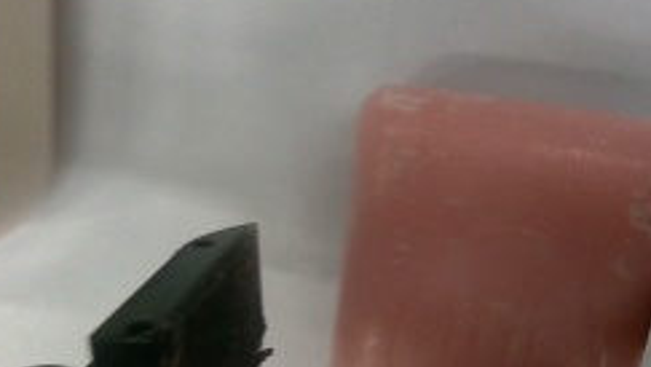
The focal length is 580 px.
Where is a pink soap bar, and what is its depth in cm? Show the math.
Pixel: (515, 196)
Edge pixels: (340, 295), (643, 338)
Apparent size = √((643 − 340)² + (338 − 295)²) = 306 px
Real size ≈ 5.0 cm
Depth = focal length × real size ÷ apparent size = 580 × 5.0 ÷ 306 = 9.5 cm
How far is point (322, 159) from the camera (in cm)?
11.8
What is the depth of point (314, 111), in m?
0.116
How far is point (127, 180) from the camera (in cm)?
12.0
